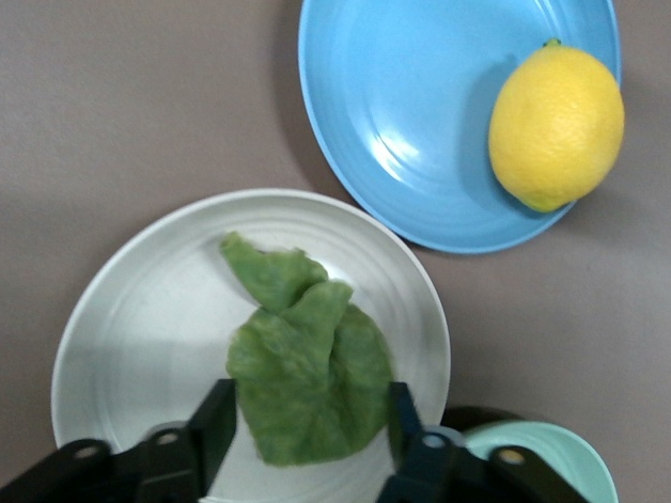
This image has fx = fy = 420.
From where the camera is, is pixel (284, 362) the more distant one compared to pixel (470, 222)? Nope.
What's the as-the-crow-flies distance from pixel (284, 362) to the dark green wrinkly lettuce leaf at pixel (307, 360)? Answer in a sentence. It's about 0.011 metres.
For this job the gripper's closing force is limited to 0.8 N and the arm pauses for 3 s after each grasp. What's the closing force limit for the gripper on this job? The gripper's closing force is limited to 0.8 N.
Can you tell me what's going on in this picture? Two black gripper fingers reach in from the bottom edge, on either side of a green, leaf-like item on a white plate. A blue plate with a yellow fruit resting at its edge sits at the upper right, and part of a mint green dish shows at the lower right. Everything is on a plain greyish-brown surface.
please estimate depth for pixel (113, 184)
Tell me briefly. Roughly 0.202 metres.
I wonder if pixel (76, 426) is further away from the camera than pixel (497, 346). Nope.
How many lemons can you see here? There is one lemon.
